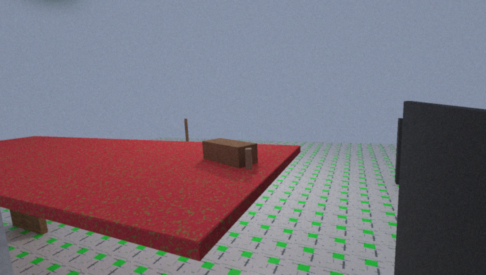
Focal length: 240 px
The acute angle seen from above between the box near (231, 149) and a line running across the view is 48°.
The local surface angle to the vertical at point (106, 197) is 90°.
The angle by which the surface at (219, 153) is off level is 90°.
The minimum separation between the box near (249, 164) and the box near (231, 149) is 1 cm.
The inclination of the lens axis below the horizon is 9°.
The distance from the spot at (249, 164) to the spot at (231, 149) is 7 cm.
